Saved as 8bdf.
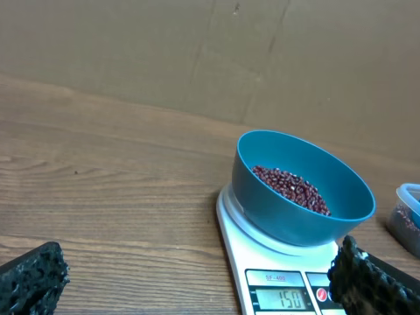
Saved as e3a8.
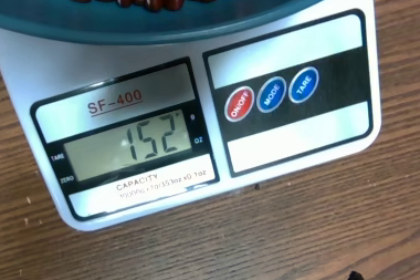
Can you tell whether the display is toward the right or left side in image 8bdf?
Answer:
Right
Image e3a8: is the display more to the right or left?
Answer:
Left
